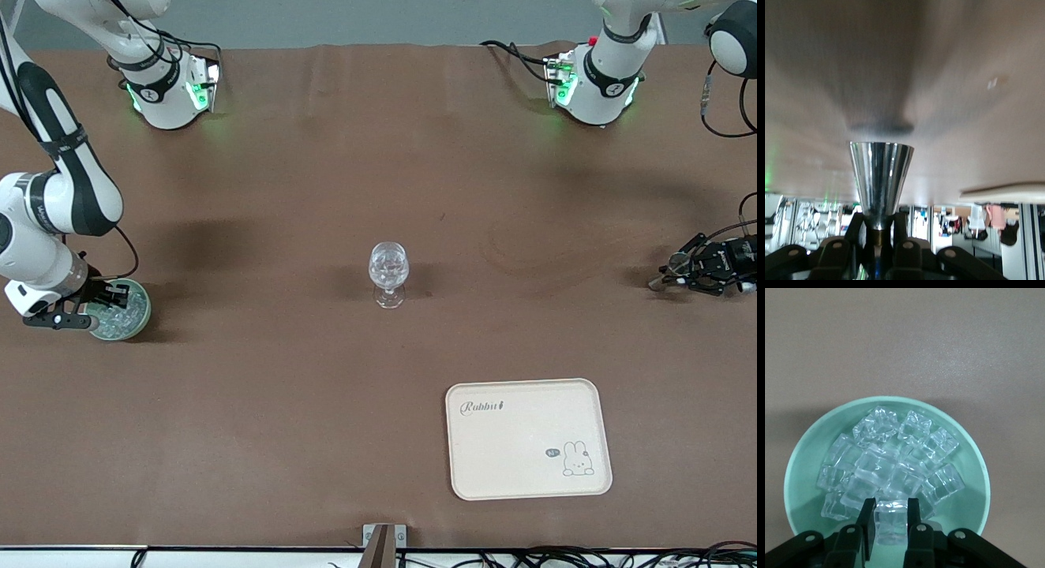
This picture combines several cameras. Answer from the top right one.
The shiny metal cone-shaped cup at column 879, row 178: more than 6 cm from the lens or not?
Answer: yes
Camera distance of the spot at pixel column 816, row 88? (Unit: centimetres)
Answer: 10.2 cm
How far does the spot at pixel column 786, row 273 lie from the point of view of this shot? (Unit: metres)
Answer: 0.099 m
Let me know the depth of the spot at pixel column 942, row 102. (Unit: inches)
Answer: 4.3 in
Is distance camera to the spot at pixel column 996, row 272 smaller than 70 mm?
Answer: no
